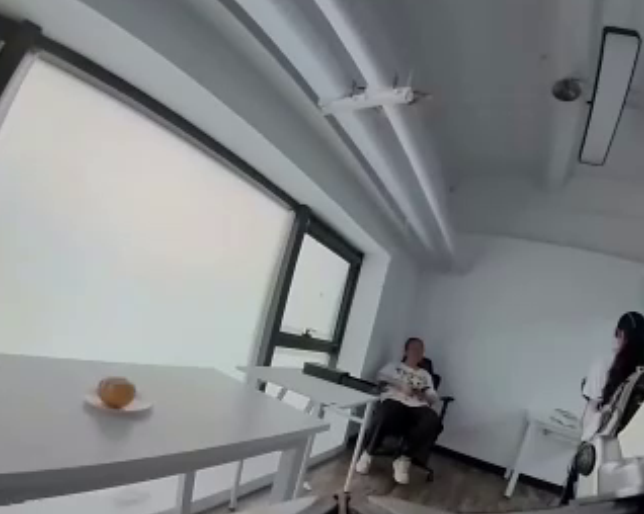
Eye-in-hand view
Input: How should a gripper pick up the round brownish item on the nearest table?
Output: Grip it gently from its sides, since it may be soft, and lift it straight up without knocking what it rests on.
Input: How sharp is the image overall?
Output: The image is somewhat soft and blurry, with little fine detail.
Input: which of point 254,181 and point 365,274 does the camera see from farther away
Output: point 365,274
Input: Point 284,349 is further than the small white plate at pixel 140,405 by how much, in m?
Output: about 1.46 metres
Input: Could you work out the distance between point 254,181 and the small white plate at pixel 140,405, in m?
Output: about 1.37 metres
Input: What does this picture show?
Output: A tilted view of a white room with large windows, white tables, a round brownish item on a plate, a person seated in a chair and another person with long dark hair at the right.
